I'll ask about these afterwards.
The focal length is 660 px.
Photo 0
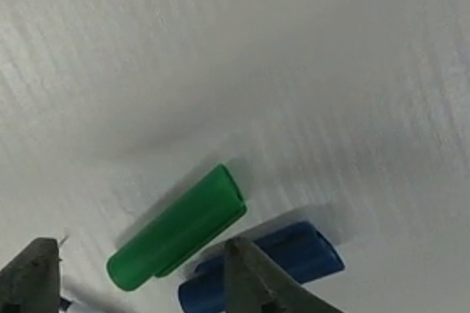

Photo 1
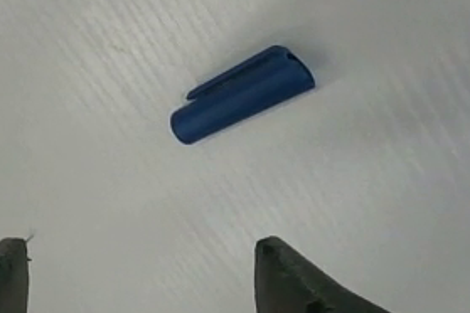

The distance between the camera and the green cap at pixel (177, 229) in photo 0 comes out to 16 centimeters.
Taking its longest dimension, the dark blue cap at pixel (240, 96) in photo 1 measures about 4 centimeters.
